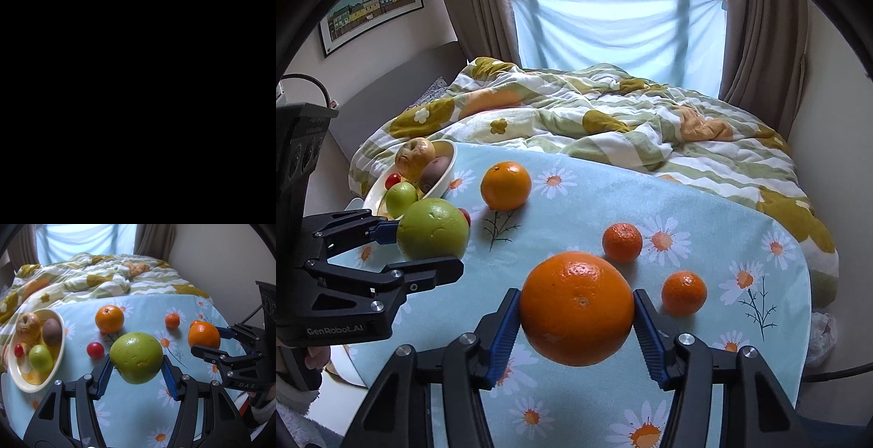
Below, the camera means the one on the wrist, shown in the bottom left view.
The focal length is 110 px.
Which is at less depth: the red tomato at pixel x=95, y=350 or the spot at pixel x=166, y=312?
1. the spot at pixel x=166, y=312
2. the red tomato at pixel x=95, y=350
2
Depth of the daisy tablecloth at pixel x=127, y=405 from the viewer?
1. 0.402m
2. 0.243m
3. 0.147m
3
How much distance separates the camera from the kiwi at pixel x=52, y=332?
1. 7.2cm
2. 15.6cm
2
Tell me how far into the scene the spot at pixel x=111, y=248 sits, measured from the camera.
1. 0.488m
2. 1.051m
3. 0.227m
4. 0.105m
2
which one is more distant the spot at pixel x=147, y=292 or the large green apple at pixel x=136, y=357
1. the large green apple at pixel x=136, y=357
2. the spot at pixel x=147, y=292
2
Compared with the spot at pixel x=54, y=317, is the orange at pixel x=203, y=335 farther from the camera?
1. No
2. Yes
1
